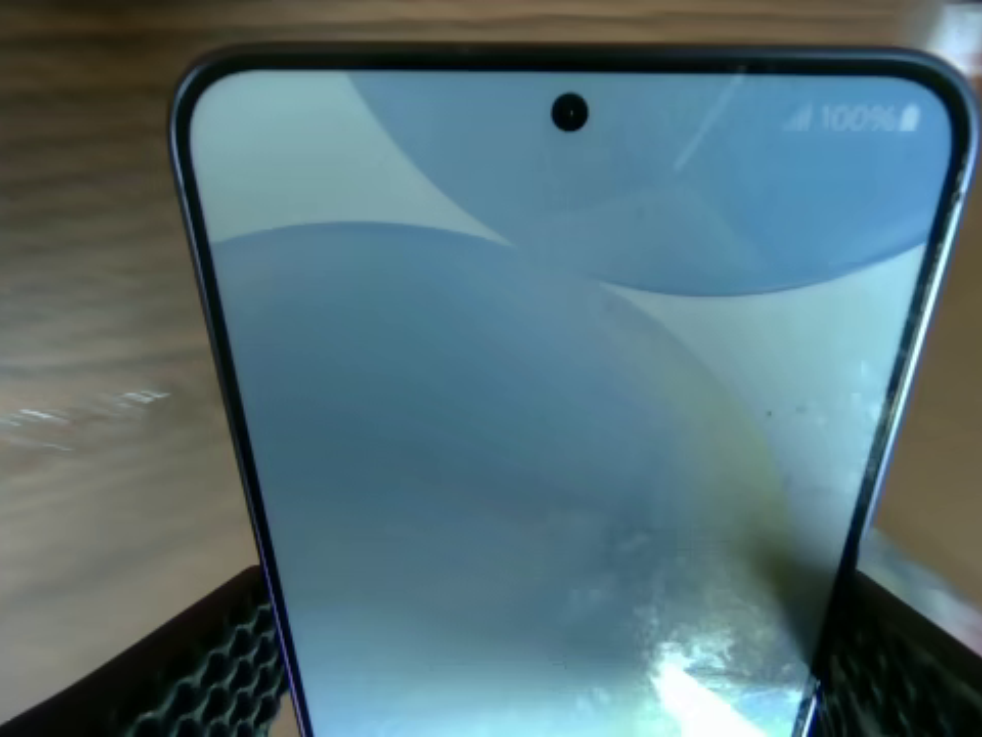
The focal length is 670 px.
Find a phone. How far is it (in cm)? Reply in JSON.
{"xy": [571, 256], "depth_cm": 6.7}
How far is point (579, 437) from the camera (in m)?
0.076
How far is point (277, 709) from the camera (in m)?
0.090
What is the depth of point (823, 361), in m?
0.071
